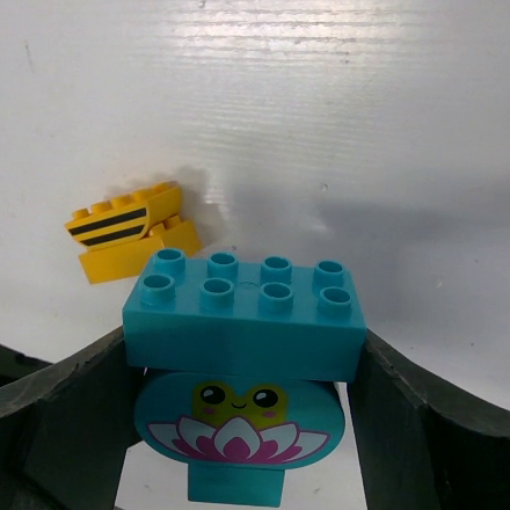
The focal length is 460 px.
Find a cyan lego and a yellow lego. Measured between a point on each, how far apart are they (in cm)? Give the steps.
Cyan lego: at (217, 315), depth ≈ 12.0 cm
Yellow lego: at (124, 228), depth ≈ 24.2 cm
Offset across the image ≈ 7.1 cm
Depth offset = 24.2 - 12.0 = 12.2 cm
Total distance = √(offset across the image² + depth offset²) = √(7.1² + 12.2²) = 14.1 cm
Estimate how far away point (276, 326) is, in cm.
11.9
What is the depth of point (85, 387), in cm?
9.8
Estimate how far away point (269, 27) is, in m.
0.203
